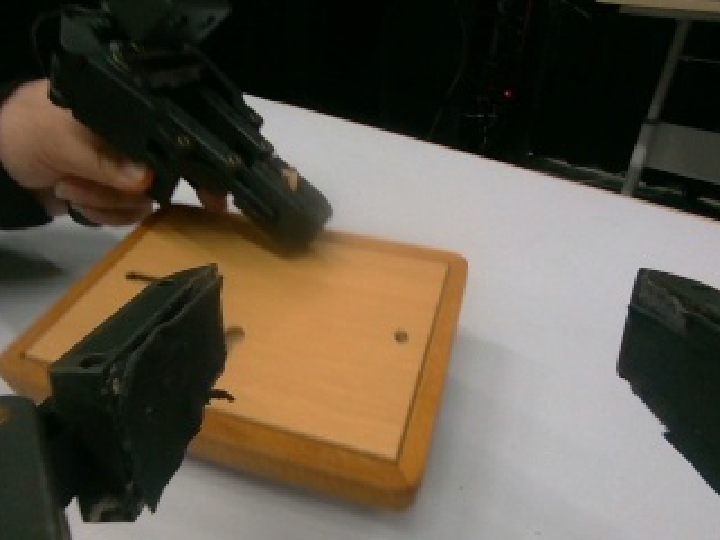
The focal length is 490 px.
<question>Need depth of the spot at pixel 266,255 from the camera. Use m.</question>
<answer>The depth is 0.237m.</answer>
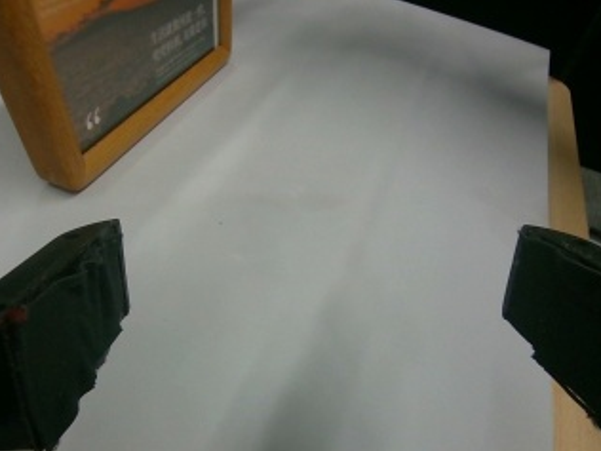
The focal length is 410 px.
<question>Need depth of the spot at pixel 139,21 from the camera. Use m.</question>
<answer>The depth is 0.204m.</answer>
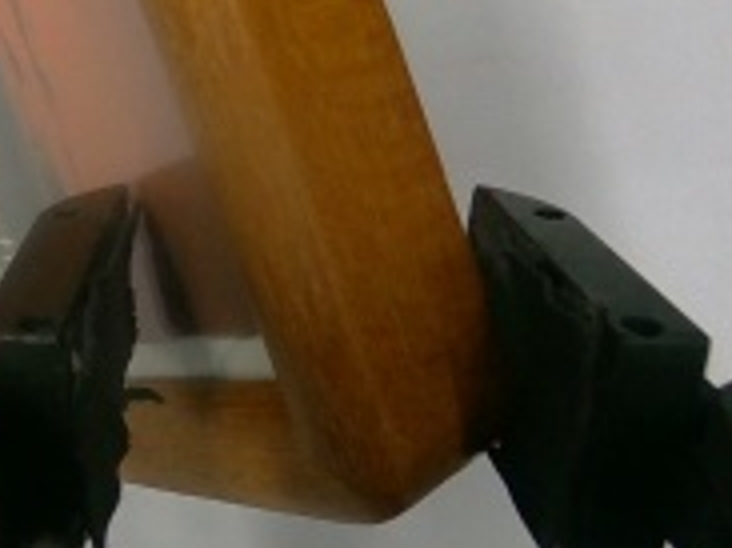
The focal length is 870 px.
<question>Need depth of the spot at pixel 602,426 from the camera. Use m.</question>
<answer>The depth is 0.078m.</answer>
